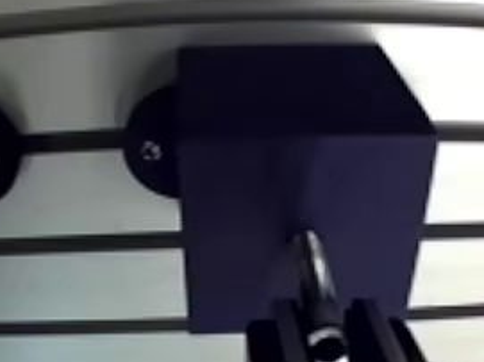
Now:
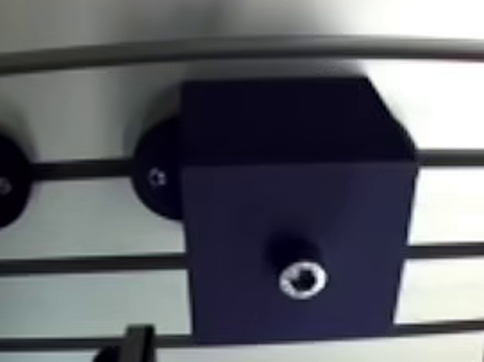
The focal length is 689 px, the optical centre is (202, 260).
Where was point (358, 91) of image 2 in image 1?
[369, 59]
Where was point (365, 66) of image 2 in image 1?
[376, 33]
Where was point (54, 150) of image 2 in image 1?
[44, 121]
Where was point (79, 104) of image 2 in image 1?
[70, 71]
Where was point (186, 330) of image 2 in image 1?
[183, 313]
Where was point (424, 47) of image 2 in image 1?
[440, 12]
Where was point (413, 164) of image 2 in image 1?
[431, 139]
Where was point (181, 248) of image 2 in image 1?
[177, 227]
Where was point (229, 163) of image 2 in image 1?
[230, 131]
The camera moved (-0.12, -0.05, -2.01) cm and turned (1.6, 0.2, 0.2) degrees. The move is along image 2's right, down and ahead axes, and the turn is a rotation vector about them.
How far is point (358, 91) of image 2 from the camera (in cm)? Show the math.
In image 1: (369, 59)
Lens distortion: too large to triangulate
Estimated depth ≈ 24.8 cm
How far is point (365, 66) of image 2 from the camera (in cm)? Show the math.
In image 1: (376, 33)
Lens distortion: too large to triangulate
Estimated depth ≈ 25.8 cm
